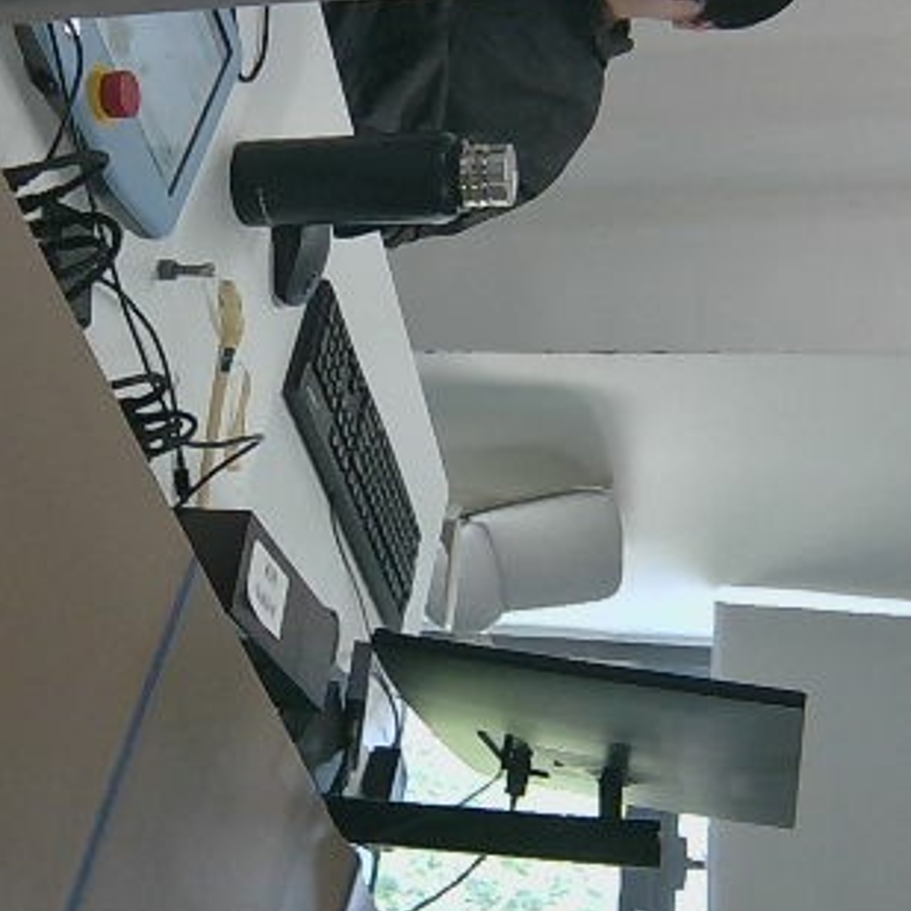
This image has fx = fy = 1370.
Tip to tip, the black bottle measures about 9.0 in.
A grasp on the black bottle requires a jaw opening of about 2.8 in.
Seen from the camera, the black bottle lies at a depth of 42.5 in.
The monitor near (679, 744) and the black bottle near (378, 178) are 19.9 in apart.
